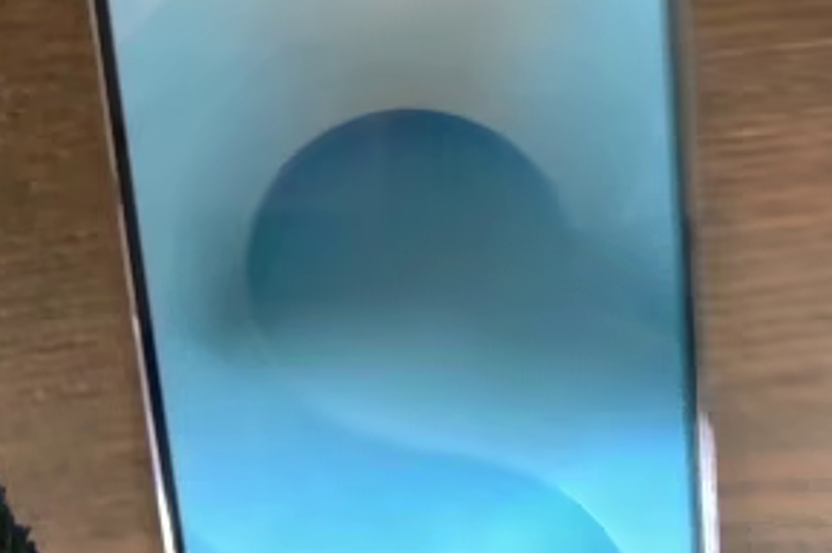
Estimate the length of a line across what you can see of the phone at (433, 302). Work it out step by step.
Real span: about 7.0 cm
Opposite edges: (135, 322), (690, 285)
Apparent span = sqrt((690 - 135)^2 + (322 - 285)^2) = 556 px
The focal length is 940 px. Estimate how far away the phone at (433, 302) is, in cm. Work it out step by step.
Depth = focal length * real span / apparent span = 940 * 7.0 / 556 = 11.8 cm
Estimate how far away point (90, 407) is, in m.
0.13
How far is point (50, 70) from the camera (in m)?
0.12
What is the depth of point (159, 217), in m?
0.12
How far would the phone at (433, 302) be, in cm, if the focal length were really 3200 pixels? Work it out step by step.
Depth = focal length * real span / apparent span = 3200 * 7.0 / 556 = 40.3 cm
